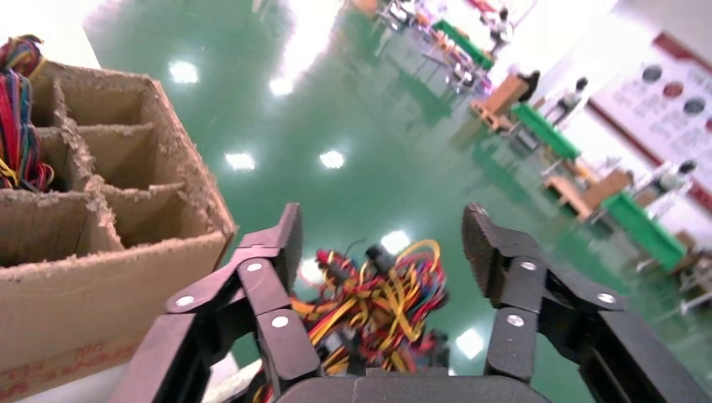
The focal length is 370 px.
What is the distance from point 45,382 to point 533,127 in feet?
18.985

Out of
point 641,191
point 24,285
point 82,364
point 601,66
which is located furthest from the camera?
point 601,66

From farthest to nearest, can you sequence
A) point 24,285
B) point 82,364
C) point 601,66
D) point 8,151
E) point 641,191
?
point 601,66
point 641,191
point 82,364
point 8,151
point 24,285

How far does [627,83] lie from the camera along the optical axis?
18.043 feet

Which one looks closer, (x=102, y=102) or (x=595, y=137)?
(x=102, y=102)

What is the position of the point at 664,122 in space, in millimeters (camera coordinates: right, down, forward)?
(4476, -1210, 5305)

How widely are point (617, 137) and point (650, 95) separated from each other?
699 millimetres

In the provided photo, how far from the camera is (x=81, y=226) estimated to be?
35.8 cm

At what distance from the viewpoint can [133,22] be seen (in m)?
2.203

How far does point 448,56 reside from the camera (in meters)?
6.419

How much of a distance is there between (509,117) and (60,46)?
18.983 ft

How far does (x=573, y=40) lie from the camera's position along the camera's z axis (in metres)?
5.790

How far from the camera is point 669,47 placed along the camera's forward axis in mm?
5190

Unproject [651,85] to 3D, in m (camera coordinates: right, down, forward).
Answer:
(4.313, -1.777, 5.346)

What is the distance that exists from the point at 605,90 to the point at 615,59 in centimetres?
46.1

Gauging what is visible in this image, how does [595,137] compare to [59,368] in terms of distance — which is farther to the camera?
[595,137]

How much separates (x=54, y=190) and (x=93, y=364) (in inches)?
8.24

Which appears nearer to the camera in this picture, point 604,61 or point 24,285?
point 24,285

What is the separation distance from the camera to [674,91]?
5210mm

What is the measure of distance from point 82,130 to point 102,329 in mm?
206

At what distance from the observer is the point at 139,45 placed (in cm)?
208.9

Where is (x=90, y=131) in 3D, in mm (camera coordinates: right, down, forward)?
(-285, -79, 385)

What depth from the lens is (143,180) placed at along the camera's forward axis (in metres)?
0.476
